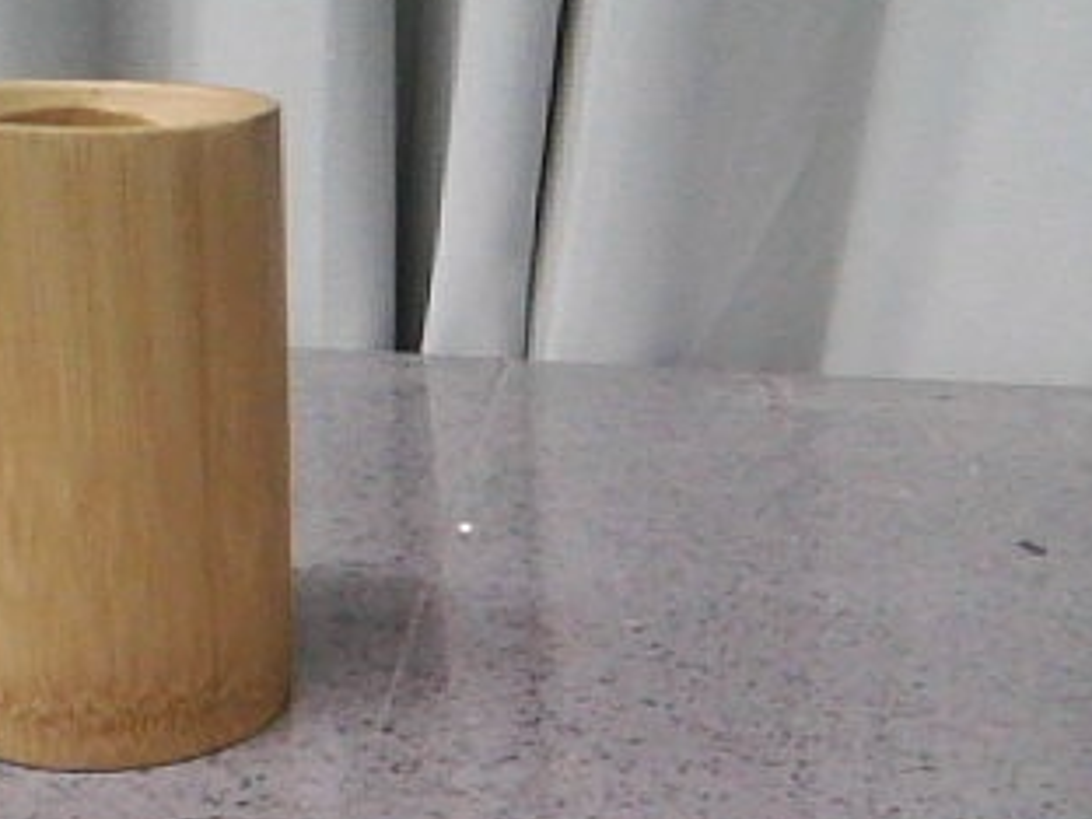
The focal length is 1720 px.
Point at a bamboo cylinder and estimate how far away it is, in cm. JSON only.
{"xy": [78, 418], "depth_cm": 32.1}
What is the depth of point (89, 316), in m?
0.314
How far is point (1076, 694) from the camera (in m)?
0.404
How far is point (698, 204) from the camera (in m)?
0.670
